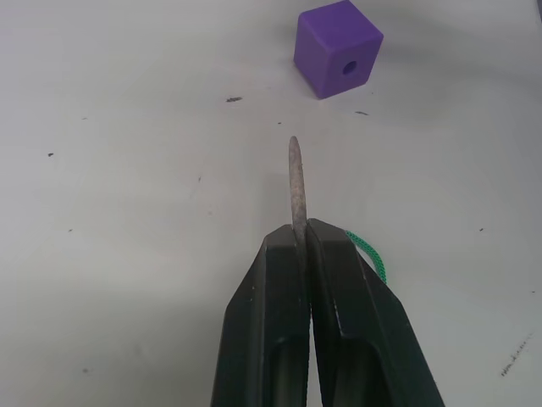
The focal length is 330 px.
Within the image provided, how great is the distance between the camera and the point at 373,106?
16.5 centimetres

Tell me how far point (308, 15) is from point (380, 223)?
101mm

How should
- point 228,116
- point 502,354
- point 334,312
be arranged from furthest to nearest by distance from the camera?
1. point 228,116
2. point 502,354
3. point 334,312

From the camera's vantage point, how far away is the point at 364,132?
157mm

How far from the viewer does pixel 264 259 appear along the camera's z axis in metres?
0.073

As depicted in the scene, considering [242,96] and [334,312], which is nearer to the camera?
[334,312]

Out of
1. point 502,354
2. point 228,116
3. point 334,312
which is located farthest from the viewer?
point 228,116

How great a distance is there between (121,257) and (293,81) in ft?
0.382

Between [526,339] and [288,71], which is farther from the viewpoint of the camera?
[288,71]

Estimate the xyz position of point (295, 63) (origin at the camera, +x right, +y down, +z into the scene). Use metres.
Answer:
(0.013, -0.073, 0.174)

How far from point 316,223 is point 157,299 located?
0.210ft

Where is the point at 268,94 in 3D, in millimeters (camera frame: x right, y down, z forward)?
(-1, -54, 166)

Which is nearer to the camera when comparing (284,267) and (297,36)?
(284,267)

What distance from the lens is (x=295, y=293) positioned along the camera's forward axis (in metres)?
0.064

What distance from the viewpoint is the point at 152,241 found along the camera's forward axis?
4.98 inches

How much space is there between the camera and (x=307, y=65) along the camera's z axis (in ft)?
0.538

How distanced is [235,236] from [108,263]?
48 millimetres

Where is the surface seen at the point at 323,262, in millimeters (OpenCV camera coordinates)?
(11, 13, 72)

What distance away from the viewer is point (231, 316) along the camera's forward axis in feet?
0.214

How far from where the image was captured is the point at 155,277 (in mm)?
120

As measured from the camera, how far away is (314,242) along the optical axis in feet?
0.265

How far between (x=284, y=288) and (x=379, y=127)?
0.118 metres

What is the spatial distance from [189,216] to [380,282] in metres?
0.083
